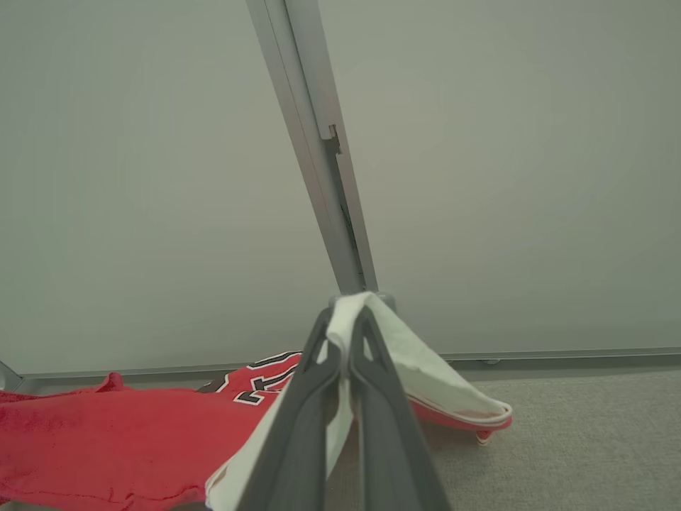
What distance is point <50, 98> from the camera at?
Its depth is about 48 centimeters.
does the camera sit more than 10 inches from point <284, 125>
Yes.
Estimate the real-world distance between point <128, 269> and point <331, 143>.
About 45 centimeters, straight-line.
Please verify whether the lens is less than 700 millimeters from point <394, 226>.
Yes.
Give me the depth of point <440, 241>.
Roughly 49 centimeters.
